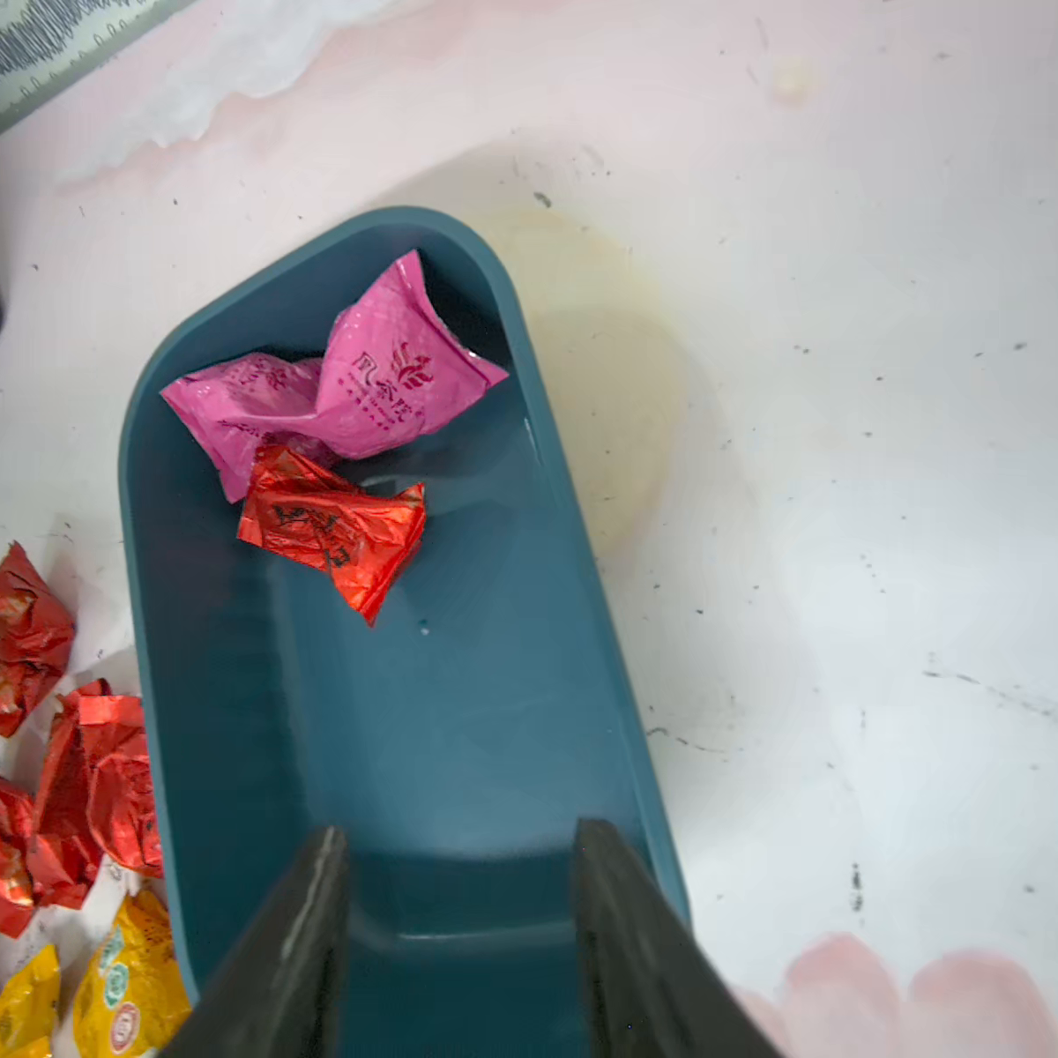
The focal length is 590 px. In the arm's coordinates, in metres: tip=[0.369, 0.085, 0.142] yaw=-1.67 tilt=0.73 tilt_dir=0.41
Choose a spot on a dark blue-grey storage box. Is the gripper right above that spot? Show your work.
Dark blue-grey storage box: pixel (442, 729)
Where the gripper would land: (601, 728)
Error right in the picture ≈ -0.064 m
Error up in the picture ≈ -0.004 m
Picture right, in the arm's axes = (cos(yaw), sin(yaw)) = (cos(-1.67), sin(-1.67)) = (-0.099, -0.995)
Picture up, in the arm's axes = (-sin(yaw), cos(yaw)) = (0.995, -0.099)
Move = error right × picture right + error up × picture up = -0.064 × (-0.099, -0.995) + (-0.004) × (0.995, -0.099) = (0.002, 0.064) m
New position = tip + move = (0.369, 0.085) + (0.002, 0.064) = (0.371, 0.149) m
Length of the move = √(0.002² + 0.064²) = 0.064 m
Lined up (within 0.02 m)? 0.064 ≥ 0.02, so no
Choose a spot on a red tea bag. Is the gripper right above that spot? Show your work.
Red tea bag: pixel (313, 519)
Where the gripper would land: (601, 728)
Error right in the picture ≈ -0.108 m
Error up in the picture ≈ 0.074 m
Picture right, in the arm's axes = (cos(yaw), sin(yaw)) = (cos(-1.67), sin(-1.67)) = (-0.099, -0.995)
Picture up, in the arm's axes = (-sin(yaw), cos(yaw)) = (0.995, -0.099)
Move = error right × picture right + error up × picture up = -0.108 × (-0.099, -0.995) + 0.074 × (0.995, -0.099) = (0.084, 0.100) m
New position = tip + move = (0.369, 0.085) + (0.084, 0.100) = (0.453, 0.185) m
Length of the move = √(0.084² + 0.100²) = 0.131 m
Lined up (within 0.02 m)? 0.131 ≥ 0.02, so no
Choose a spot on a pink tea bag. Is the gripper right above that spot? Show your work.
Pink tea bag: pixel (395, 380)
Where the gripper would land: (601, 728)
Error right in the picture ≈ -0.062 m
Error up in the picture ≈ 0.115 m
Picture right, in the arm's axes = (cos(yaw), sin(yaw)) = (cos(-1.67), sin(-1.67)) = (-0.099, -0.995)
Picture up, in the arm's axes = (-sin(yaw), cos(yaw)) = (0.995, -0.099)
Move = error right × picture right + error up × picture up = -0.062 × (-0.099, -0.995) + 0.115 × (0.995, -0.099) = (0.121, 0.050) m
New position = tip + move = (0.369, 0.085) + (0.121, 0.050) = (0.490, 0.135) m
Length of the move = √(0.121² + 0.050²) = 0.131 m
Lined up (within 0.02 m)? 0.131 ≥ 0.02, so no
